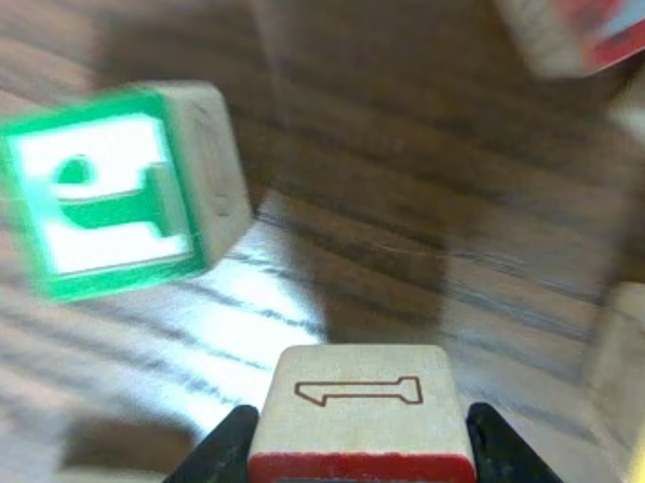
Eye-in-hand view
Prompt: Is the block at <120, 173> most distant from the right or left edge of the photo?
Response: Right.

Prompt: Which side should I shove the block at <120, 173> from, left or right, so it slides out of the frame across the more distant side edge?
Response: Left.

